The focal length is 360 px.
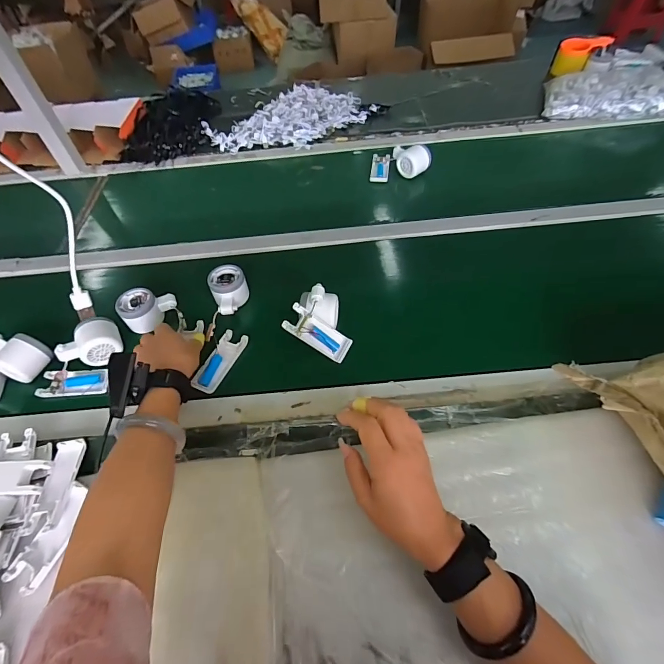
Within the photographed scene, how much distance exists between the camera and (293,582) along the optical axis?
378 mm

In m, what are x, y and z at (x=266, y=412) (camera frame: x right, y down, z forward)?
(-0.089, 0.108, 0.487)

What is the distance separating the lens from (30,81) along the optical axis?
72.8cm

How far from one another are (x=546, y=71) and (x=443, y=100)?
1.234 ft

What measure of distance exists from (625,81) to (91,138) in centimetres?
132.8

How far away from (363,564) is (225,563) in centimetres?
14.4

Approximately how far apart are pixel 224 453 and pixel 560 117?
107.4 centimetres

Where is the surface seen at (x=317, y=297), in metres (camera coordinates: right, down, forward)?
(-0.022, -0.050, 0.507)

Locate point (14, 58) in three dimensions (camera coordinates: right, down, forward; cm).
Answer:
(-64.6, -55.5, 69.3)

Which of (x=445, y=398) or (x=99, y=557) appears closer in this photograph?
(x=99, y=557)

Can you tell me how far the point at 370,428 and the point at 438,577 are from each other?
134 millimetres

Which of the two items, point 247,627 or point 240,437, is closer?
point 247,627

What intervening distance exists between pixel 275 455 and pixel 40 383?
0.378m

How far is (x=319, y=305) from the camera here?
1.690 ft

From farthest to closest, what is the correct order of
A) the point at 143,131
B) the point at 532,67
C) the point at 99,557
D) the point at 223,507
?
the point at 532,67 > the point at 143,131 > the point at 223,507 > the point at 99,557

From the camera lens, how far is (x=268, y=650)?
34.1cm

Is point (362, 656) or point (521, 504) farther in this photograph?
point (521, 504)

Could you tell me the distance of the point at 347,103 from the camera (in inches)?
38.96

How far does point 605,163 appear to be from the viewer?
95.3 cm

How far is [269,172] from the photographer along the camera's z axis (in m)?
0.839

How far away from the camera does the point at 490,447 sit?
440 millimetres

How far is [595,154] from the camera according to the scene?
947 millimetres

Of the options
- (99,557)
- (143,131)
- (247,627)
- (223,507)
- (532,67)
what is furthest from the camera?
(532,67)
